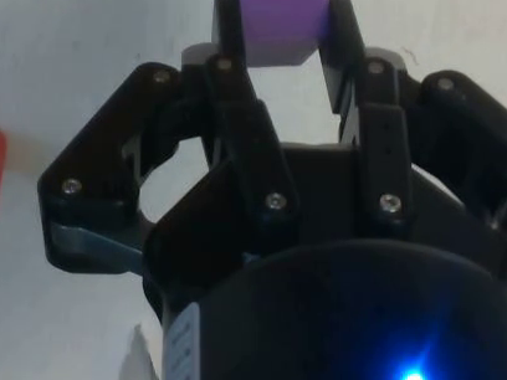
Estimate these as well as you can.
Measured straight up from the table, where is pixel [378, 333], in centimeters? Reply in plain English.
Measured up from the table, pixel [378, 333] is at 28.2 centimetres.
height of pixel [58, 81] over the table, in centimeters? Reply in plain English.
Relative to the table, the height of pixel [58, 81] is 0.0 centimetres.
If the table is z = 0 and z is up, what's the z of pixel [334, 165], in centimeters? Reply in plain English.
Measured up from the table, pixel [334, 165] is at 23.2 centimetres.
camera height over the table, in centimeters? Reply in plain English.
The lens's height over the table is 35.0 centimetres.
